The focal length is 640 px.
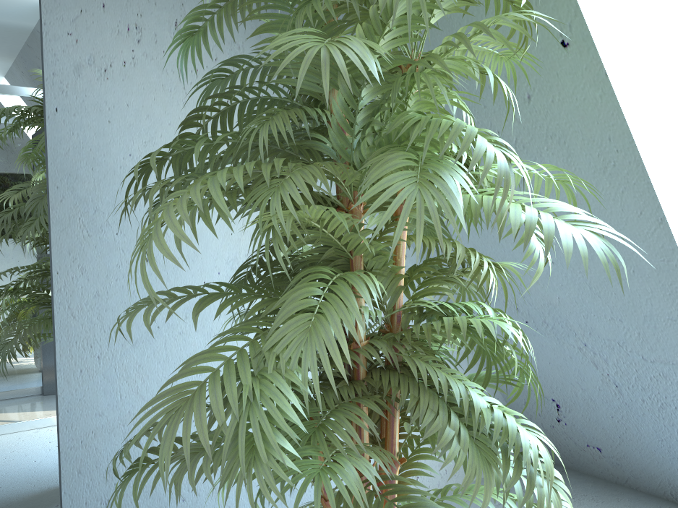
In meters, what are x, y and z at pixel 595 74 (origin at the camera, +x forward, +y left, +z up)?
(1.64, -0.65, 0.45)

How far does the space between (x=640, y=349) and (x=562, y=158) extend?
774mm

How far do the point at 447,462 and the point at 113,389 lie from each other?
1.34m

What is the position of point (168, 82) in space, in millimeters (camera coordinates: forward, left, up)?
(2123, 563, 567)

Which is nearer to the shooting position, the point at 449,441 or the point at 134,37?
the point at 449,441

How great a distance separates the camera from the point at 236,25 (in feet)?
4.62

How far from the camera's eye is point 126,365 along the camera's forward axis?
2.04 m

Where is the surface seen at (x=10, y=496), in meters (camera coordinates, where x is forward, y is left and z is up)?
(1.87, 0.97, -0.71)

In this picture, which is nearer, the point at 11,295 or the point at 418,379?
the point at 418,379

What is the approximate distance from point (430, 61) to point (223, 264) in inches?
52.2

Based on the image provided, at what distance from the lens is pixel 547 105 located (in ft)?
5.90

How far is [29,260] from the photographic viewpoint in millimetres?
1898

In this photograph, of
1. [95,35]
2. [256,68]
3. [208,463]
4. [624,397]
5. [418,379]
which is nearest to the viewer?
[208,463]

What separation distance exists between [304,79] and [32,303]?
1.14 m

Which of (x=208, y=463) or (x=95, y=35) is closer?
(x=208, y=463)

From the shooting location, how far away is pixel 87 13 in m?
1.98

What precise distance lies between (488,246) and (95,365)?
1423 mm

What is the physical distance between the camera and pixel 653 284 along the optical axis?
1962mm

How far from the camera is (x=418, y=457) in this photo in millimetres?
1322

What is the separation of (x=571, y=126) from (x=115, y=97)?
138cm

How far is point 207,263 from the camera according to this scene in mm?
2202

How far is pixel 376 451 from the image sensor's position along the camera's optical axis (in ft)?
3.44

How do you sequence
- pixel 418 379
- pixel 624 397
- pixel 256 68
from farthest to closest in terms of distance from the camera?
1. pixel 624 397
2. pixel 256 68
3. pixel 418 379
